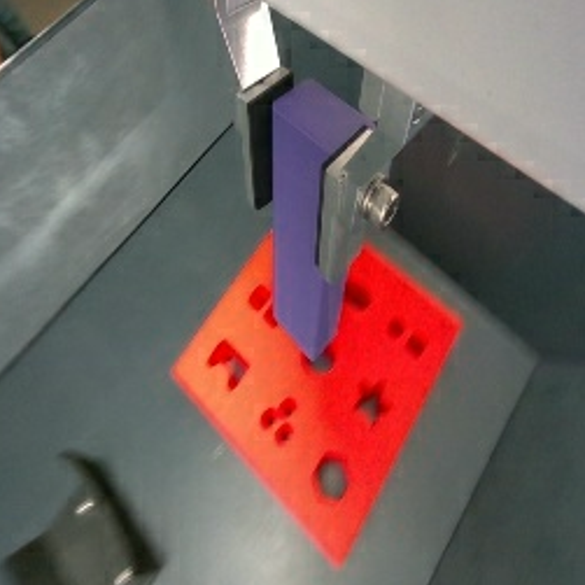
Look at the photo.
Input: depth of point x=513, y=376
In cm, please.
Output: 42.8cm
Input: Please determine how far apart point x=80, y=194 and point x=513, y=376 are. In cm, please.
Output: 58.0cm
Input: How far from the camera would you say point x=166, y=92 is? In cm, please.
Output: 53.2cm
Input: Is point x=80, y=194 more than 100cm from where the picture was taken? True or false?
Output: false
